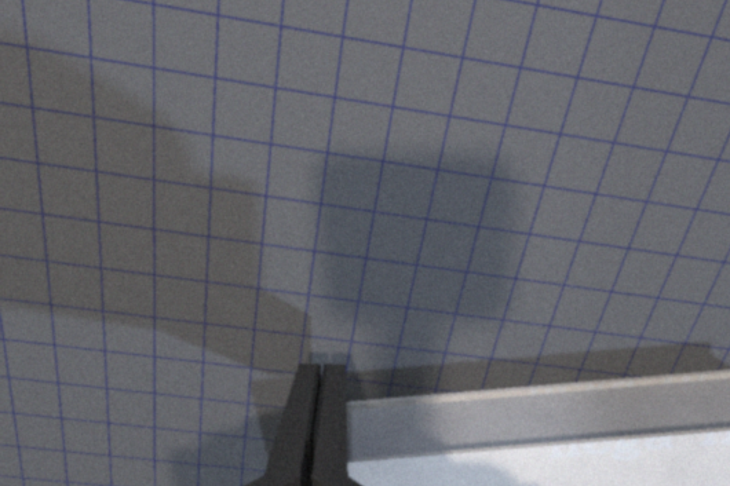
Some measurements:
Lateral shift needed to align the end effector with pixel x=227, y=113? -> left 1.8 cm
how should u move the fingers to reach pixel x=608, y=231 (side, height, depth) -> right 6.8 cm / up 3.8 cm / forward 1.1 cm
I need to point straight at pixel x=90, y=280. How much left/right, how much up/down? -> left 5.6 cm / up 2.6 cm
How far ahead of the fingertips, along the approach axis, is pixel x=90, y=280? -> 1.1 cm
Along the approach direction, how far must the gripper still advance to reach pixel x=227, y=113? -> 1.0 cm
